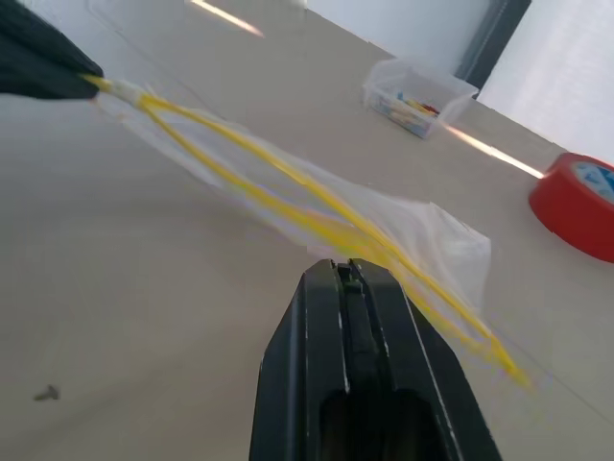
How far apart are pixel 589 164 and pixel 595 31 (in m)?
0.446

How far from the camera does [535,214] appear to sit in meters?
0.389

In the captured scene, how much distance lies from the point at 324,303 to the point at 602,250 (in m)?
0.397

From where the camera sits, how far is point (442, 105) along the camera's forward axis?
19.44 inches

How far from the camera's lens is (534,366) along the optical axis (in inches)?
8.92

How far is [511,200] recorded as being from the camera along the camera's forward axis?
399mm

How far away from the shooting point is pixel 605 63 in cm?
65.6

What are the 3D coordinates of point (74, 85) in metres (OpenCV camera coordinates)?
(-0.085, -0.055, 0.138)

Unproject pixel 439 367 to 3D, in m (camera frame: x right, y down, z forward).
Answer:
(0.023, 0.022, 0.062)

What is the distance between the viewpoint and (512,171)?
452 mm

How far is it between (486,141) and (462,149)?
64 millimetres

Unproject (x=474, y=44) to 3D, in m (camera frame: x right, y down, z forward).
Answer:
(0.380, -0.416, 0.819)

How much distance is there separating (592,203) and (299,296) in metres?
0.386

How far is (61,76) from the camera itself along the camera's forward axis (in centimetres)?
13.4

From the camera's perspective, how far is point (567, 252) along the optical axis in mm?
352

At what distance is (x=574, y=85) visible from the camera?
0.701m

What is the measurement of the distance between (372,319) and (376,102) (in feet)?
1.439

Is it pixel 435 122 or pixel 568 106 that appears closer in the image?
pixel 435 122

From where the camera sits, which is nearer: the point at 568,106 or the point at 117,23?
the point at 117,23

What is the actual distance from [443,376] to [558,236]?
38.6 centimetres
